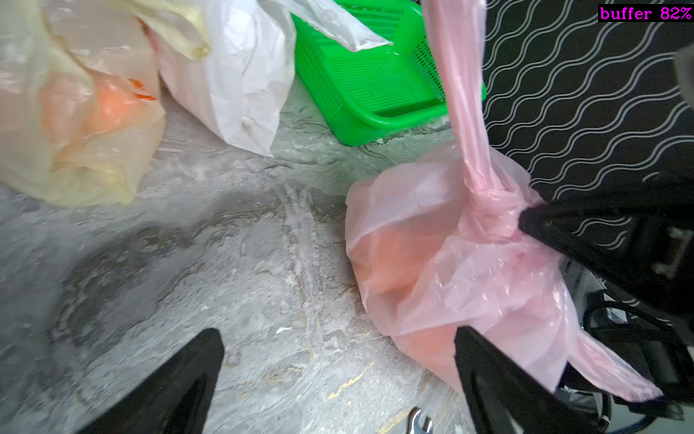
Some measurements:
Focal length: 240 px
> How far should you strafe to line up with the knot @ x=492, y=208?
109 millimeters to the right to line up with the knot @ x=492, y=208.
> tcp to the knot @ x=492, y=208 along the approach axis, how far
93 millimeters forward.
